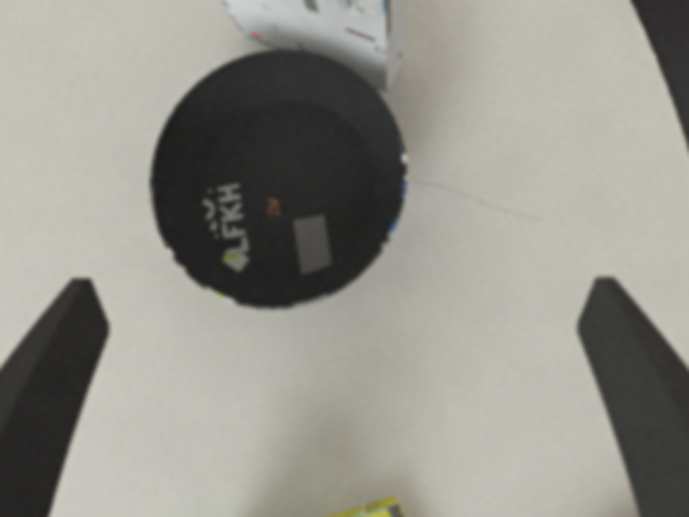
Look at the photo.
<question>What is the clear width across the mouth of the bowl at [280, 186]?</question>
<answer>8.4 cm.</answer>
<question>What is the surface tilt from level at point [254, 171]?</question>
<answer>0°.</answer>
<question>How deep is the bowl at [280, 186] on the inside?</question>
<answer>2.5 cm.</answer>
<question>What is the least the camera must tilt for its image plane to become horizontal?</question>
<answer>5°.</answer>
